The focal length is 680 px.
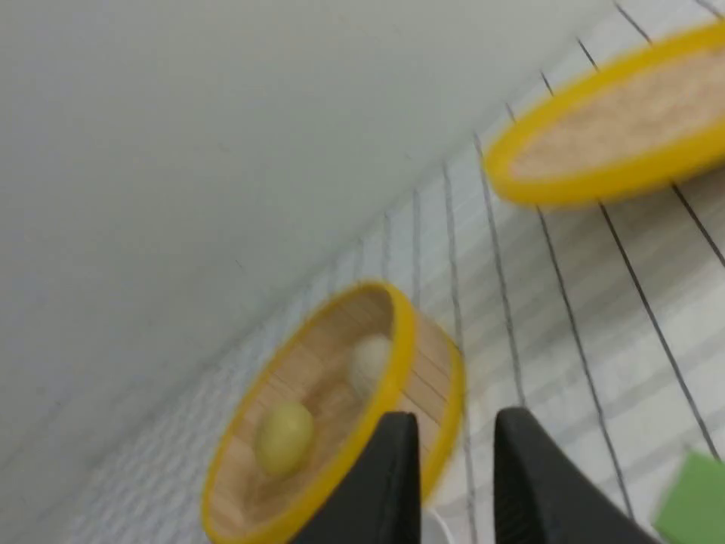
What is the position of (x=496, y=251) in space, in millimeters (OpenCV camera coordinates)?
(113, -17, 571)

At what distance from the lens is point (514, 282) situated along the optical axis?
1.699ft

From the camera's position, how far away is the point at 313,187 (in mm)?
798

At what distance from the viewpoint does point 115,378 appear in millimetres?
943

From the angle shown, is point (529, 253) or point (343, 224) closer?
point (529, 253)

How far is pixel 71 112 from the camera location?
2.435 ft

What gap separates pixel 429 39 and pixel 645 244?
37.1 centimetres

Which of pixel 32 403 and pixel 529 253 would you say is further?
pixel 32 403

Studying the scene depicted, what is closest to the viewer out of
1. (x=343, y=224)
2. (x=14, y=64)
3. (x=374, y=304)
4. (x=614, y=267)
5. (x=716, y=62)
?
(x=614, y=267)

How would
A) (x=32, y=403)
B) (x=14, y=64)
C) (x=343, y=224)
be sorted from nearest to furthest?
1. (x=14, y=64)
2. (x=343, y=224)
3. (x=32, y=403)

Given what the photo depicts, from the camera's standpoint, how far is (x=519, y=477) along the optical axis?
8.9 centimetres

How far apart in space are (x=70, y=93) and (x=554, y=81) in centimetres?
49.1

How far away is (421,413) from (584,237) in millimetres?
173

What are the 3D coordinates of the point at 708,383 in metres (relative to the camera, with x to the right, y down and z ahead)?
(0.168, 0.054, 0.321)

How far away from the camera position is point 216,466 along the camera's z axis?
0.558 meters

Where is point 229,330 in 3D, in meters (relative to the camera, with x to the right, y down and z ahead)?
(-0.171, 0.076, 0.906)

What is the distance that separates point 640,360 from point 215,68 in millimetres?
530

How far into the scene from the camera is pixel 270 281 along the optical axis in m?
0.870

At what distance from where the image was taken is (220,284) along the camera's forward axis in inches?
34.15

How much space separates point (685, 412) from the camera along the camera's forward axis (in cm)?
32.0

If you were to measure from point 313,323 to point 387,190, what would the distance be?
249 millimetres

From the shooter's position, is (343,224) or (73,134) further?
(343,224)

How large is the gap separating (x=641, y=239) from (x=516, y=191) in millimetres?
94
